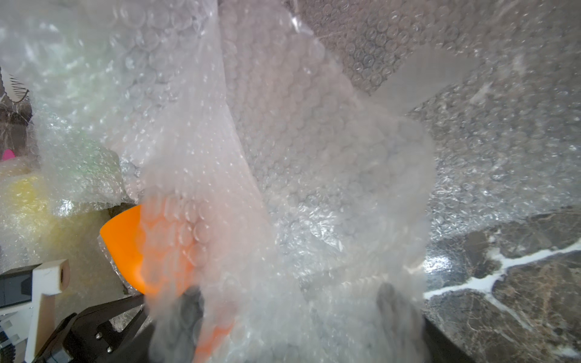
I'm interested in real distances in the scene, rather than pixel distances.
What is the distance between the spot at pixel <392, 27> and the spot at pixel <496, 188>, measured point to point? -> 15.7cm.
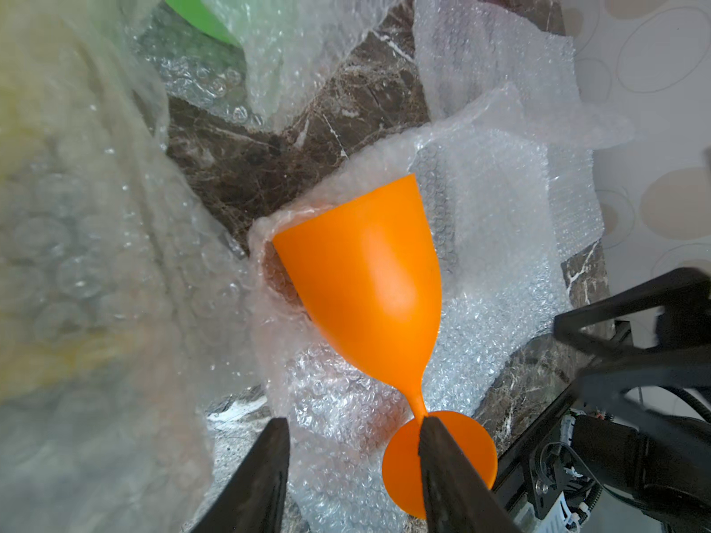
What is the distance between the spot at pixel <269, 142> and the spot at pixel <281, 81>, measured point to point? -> 4.7cm.
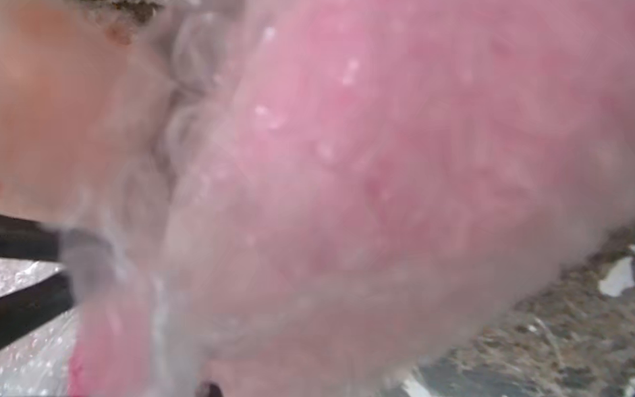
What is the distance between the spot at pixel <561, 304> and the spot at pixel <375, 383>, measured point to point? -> 6.2cm.
